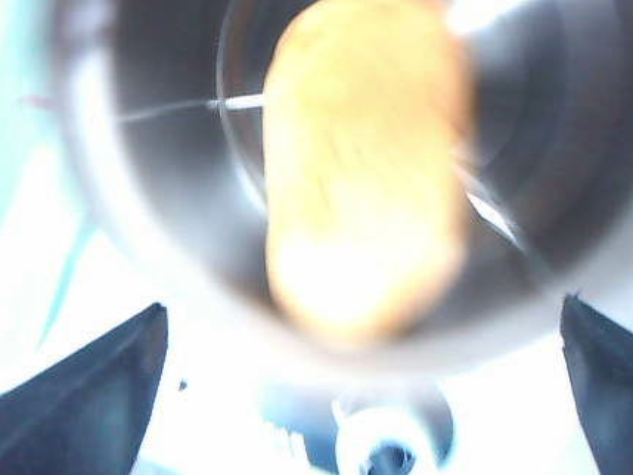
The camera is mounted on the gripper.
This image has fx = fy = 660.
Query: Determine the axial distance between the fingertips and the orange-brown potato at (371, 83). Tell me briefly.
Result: About 6.0 centimetres.
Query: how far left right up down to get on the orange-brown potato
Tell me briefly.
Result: 0.1 centimetres to the right and 3.0 centimetres up, roughly.
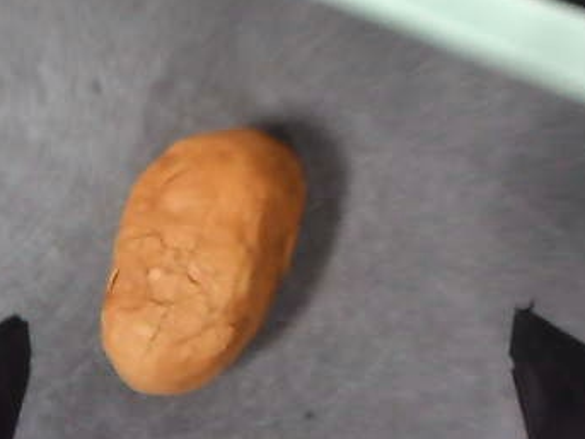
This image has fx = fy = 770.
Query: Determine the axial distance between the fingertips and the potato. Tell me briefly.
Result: About 10.9 centimetres.
